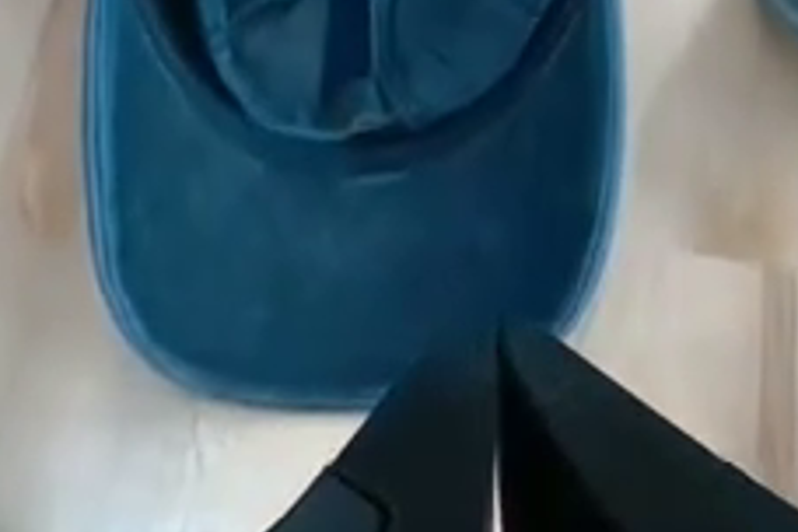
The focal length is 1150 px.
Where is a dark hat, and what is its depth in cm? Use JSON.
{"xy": [351, 54], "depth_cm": 37.6}
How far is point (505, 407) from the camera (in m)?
0.09
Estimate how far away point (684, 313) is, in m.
0.37
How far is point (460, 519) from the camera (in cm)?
6.8
